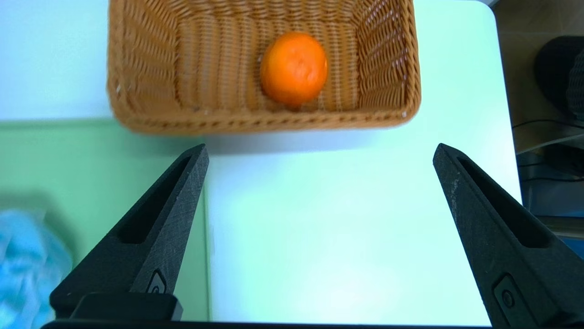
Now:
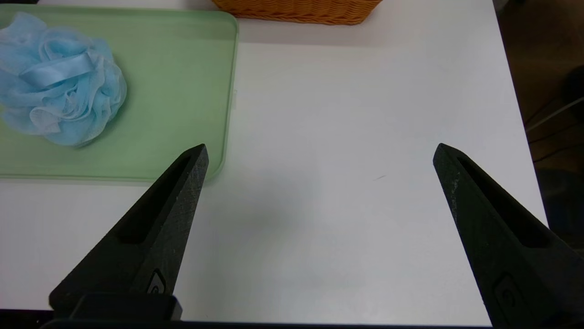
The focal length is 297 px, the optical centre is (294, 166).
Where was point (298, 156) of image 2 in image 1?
[295, 305]
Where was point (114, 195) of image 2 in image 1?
out of view
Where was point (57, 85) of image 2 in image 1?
out of view
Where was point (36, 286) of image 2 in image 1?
out of view
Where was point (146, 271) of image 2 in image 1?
on the gripper
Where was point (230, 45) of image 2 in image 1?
hidden
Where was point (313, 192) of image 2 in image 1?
out of view
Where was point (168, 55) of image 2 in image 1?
[118, 185]
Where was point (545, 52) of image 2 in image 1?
[521, 23]
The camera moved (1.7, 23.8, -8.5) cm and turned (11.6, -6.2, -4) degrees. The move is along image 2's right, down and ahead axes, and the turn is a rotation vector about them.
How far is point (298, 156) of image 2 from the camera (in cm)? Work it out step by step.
Match in image 1: (295, 305)
Lens distortion: small
Without the rotation = (295, 305) rotated by (-11.6, 6.2, 4) degrees = (316, 389)
Parallax in y = 389 - 156 = 233 px
Pixels from centre = 389 - 166 = 223 px
Depth = (focal length * move down - pixels from centre * move ahead) / parallax = (297 * 23.8 - 223 * (-8.5)) / 233 = (7068.6 - (-1895.5)) / 233 = 8964.1 / 233 = 38.5 cm
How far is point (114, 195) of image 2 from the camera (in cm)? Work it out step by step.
Match in image 1: out of view, so can't triangulate
Depth by eye ≈ 36.0 cm
